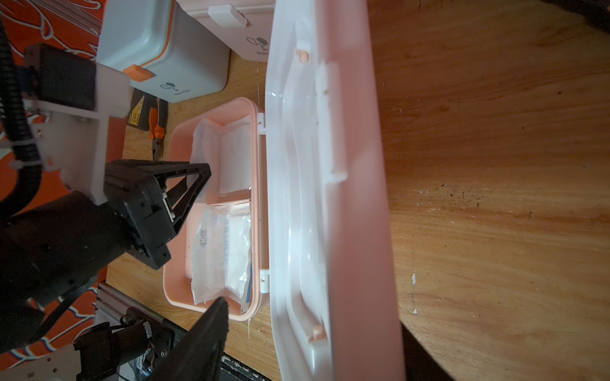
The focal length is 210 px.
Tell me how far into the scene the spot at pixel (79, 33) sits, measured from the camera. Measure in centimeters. The depth of the spot at pixel (79, 33) is 62.0 cm.
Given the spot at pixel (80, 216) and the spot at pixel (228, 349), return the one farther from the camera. Comparing how far the spot at pixel (80, 216) and the spot at pixel (228, 349) are from the camera, the farther is the spot at pixel (228, 349).
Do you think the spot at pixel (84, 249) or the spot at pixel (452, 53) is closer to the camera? Between the spot at pixel (84, 249) and the spot at pixel (452, 53), the one more in the foreground is the spot at pixel (84, 249).
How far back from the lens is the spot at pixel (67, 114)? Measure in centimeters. The spot at pixel (67, 114) is at a depth of 15.9 cm.
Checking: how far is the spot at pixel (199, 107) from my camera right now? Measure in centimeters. The spot at pixel (199, 107) lies at roughly 50.1 cm from the camera.
